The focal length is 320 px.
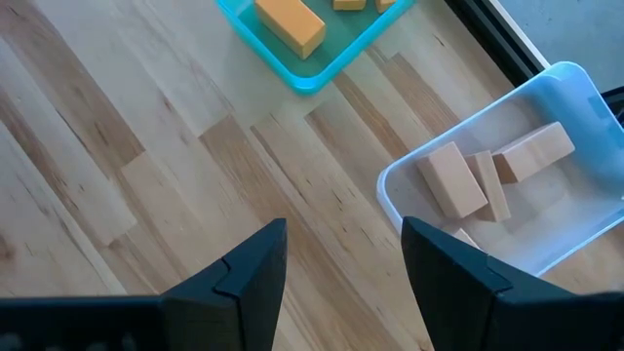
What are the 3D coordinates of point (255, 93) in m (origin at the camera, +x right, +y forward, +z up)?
(-0.060, 0.301, 0.079)

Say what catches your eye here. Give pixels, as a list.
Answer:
- clear bin (507,185)

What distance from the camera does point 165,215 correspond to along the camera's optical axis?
0.288 meters

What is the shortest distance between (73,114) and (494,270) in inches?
14.00

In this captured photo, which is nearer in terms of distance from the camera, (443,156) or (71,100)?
(443,156)

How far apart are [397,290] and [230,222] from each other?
0.167 m

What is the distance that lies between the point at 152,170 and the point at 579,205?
407 mm

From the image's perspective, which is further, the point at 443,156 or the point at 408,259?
the point at 443,156

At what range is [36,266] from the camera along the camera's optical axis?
27.8cm

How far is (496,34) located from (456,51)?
0.036 metres

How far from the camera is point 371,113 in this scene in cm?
30.4

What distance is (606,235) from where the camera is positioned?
11.93 inches

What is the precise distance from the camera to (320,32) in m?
0.278

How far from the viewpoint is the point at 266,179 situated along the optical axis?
0.969 feet

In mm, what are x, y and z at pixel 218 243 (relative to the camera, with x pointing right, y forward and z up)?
(-91, 289, -61)

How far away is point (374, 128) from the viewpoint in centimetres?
30.3

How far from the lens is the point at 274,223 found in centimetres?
10.1

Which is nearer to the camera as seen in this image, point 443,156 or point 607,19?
point 443,156
